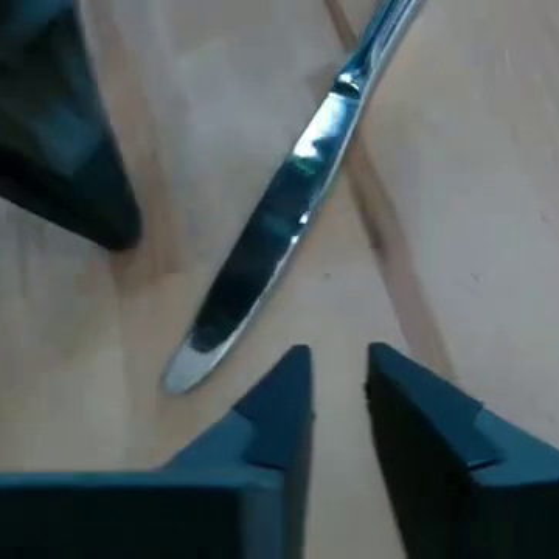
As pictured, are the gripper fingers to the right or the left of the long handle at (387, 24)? Left.
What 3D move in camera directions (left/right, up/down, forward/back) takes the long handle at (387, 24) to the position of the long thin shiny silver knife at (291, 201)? Left 0.030 metres, then down 0.057 metres, then back 0.005 metres.
